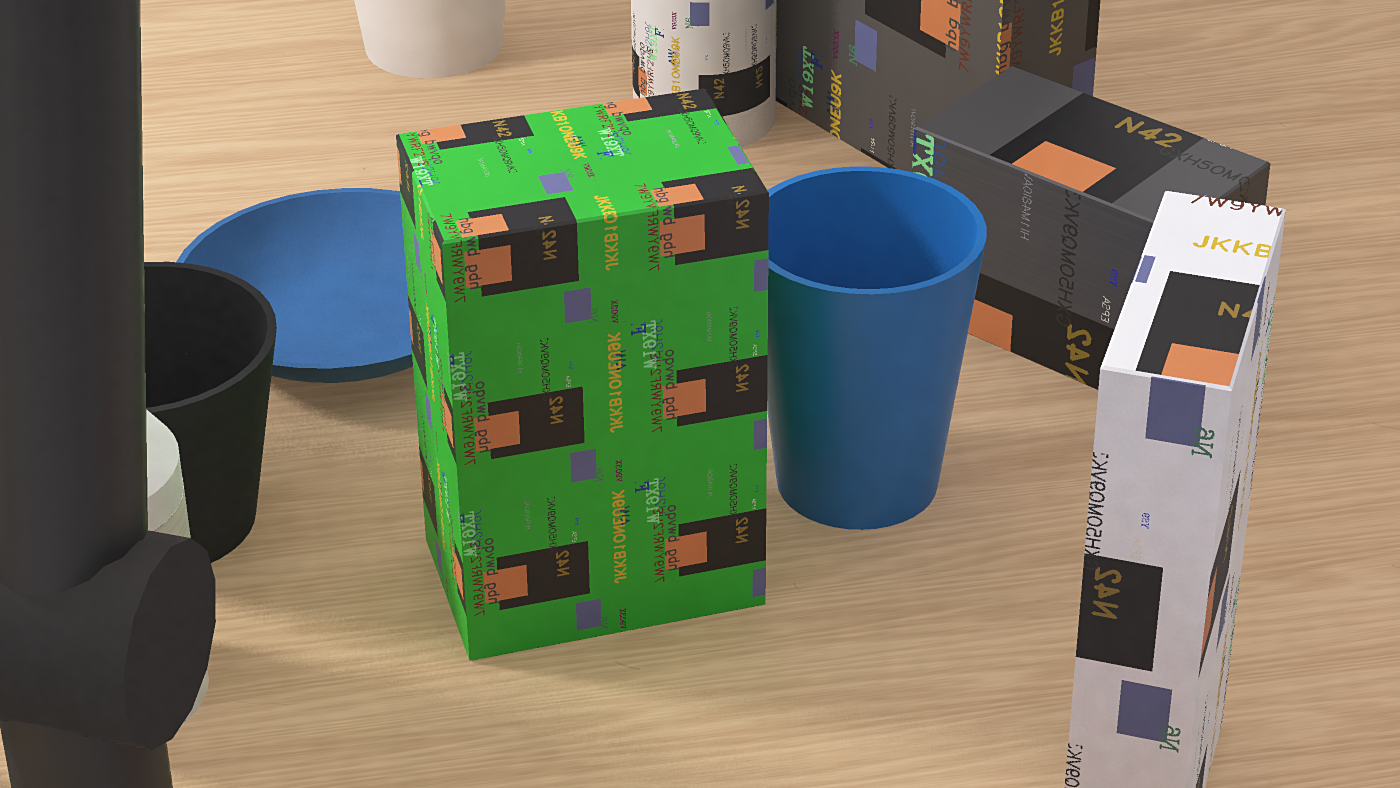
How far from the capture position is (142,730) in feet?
2.392

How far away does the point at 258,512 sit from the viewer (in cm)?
102.5

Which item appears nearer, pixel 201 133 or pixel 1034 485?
pixel 1034 485

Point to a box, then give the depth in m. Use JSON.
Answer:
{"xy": [1172, 496], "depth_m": 0.776}

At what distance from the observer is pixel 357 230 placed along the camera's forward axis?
1.150 meters

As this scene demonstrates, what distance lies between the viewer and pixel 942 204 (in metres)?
1.002

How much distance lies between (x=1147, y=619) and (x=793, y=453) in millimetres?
227

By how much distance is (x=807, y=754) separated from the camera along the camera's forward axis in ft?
3.023

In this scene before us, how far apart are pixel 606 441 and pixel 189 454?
0.141m

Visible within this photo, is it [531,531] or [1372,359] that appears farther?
[1372,359]

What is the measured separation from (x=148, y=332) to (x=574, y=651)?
0.630 ft

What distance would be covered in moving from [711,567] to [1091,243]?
19.4cm

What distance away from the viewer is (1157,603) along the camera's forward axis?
79.6 centimetres

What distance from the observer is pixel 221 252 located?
3.701 ft

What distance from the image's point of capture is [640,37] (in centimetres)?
121.2

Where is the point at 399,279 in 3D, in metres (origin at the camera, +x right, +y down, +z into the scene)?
(-0.115, -0.044, 1.138)

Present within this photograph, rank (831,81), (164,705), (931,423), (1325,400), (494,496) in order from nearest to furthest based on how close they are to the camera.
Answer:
(164,705)
(494,496)
(931,423)
(1325,400)
(831,81)

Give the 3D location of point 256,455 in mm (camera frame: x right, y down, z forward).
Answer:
(-148, 21, 994)
